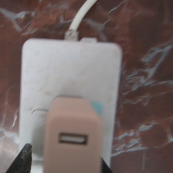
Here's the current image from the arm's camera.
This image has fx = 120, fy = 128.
How far back from the lens is the surface at (158,148)? About 15.0 cm from the camera.
Using depth, how far is the surface at (86,27) from the surface at (102,87)? Roughly 6.2 cm in a straight line.
Estimate the distance between the camera and the surface at (86,27). About 12.2 cm.
Determine whether the surface at (102,87) is positioned at a distance of less than 6 cm from the camera. No.
Can you tell how far the surface at (80,96) is from the camera? 9.7 cm.
